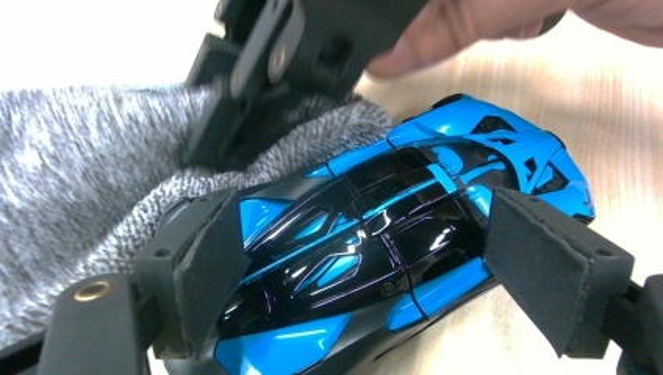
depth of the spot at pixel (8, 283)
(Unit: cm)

about 9.4 cm

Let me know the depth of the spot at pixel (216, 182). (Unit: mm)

about 114 mm

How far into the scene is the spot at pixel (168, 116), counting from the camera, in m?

about 0.116 m

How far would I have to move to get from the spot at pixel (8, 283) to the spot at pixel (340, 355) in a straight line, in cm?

about 9.4 cm

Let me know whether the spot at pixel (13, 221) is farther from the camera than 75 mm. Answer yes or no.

yes

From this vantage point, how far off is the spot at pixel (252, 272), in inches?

about 3.4 in

